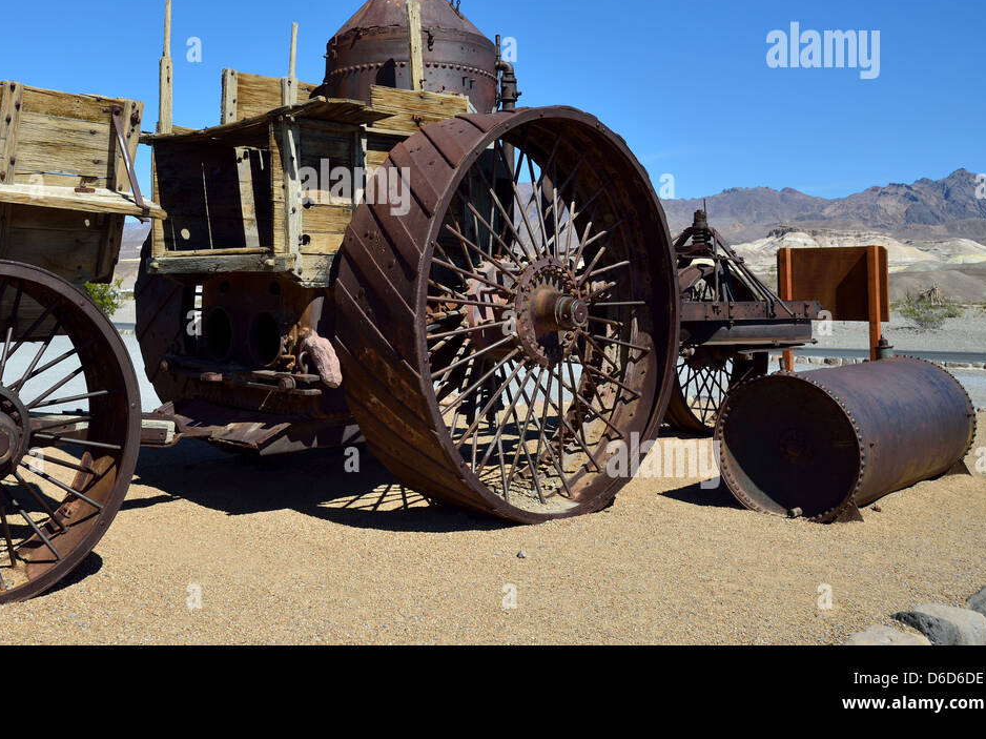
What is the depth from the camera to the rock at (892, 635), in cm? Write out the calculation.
Opposite edges: (844, 642), (930, 642)
Real size across the line of sight: about 37.5 cm
Apparent size = 930 - 844 = 86 px
Focal length: about 960 px
Distance from the camera = focal length * real size / apparent size = 960 * 37.5 / 86 = 418.6 cm
